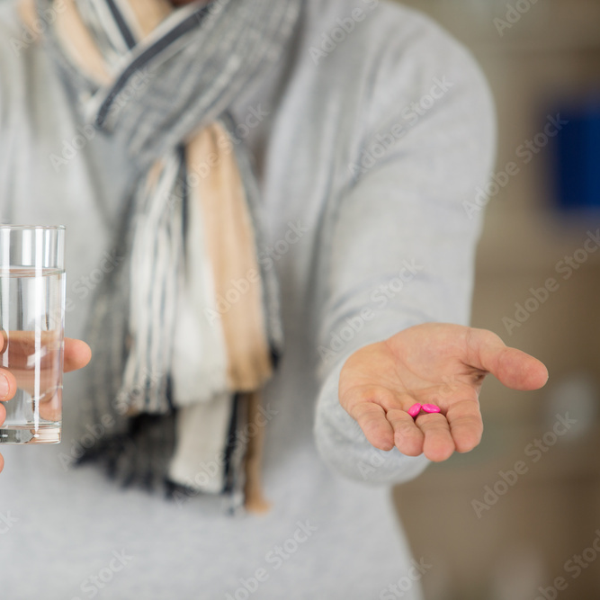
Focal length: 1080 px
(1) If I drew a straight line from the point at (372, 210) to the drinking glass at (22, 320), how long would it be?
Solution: ~0.354 m
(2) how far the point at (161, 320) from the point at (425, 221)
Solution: ~0.251 m
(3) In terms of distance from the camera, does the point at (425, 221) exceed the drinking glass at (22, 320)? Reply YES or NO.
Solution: YES
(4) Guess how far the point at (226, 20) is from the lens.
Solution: ~0.999 m
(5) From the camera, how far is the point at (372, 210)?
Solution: ~0.914 m
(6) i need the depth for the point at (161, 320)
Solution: ~0.991 m
